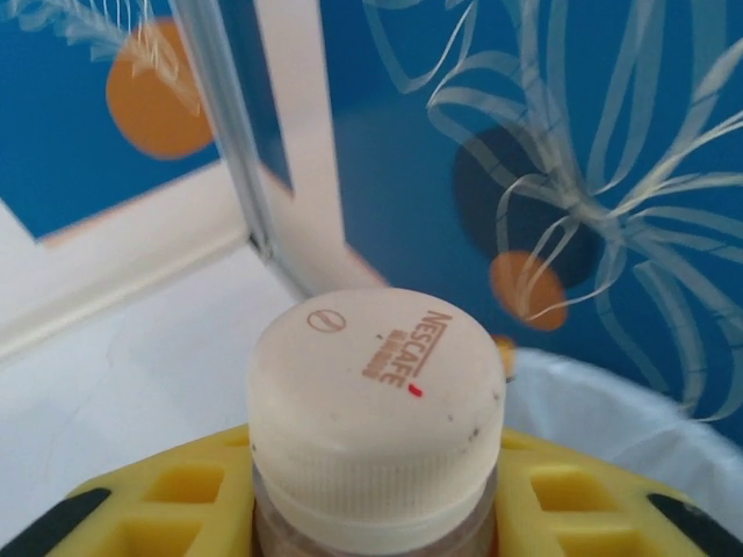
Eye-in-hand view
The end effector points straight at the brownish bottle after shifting zero millimetres left and thirty-three millimetres up.
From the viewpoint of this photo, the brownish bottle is fifty-seven millimetres away.
